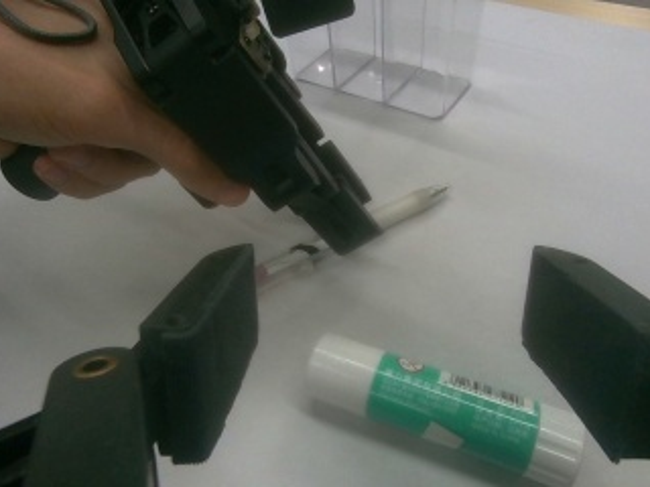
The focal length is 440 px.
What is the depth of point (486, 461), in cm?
16.1
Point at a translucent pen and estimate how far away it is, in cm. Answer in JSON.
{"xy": [307, 252], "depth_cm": 22.2}
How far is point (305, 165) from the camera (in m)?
0.156
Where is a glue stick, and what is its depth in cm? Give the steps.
Position in the image: (521, 433)
Opposite edges: (310, 365), (579, 455)
Apparent size = √((579 - 310)² + (455 - 365)²) = 284 px
True size ≈ 9.3 cm
Depth = focal length × true size / apparent size = 440 × 9.3 / 284 = 14.4 cm
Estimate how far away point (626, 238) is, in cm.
22.5
